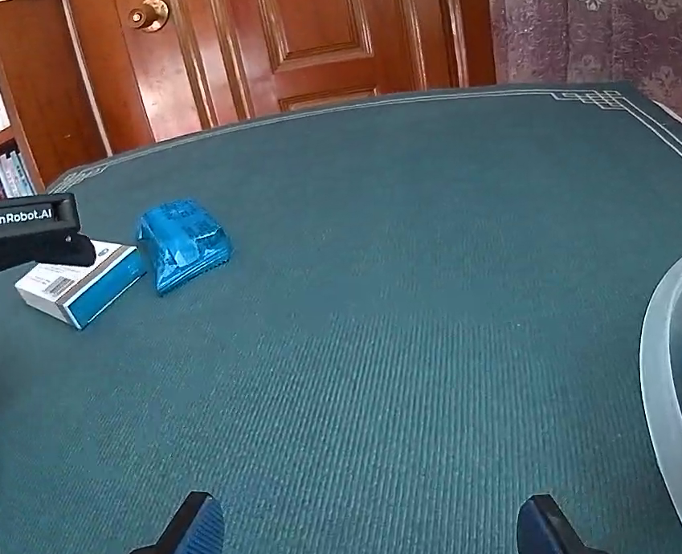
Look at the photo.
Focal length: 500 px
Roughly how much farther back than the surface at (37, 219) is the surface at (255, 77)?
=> approx. 0.72 meters
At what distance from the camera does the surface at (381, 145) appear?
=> approx. 0.42 meters
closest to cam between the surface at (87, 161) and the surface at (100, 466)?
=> the surface at (100, 466)
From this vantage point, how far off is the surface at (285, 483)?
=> approx. 0.16 meters
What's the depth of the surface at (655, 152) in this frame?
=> approx. 0.34 meters
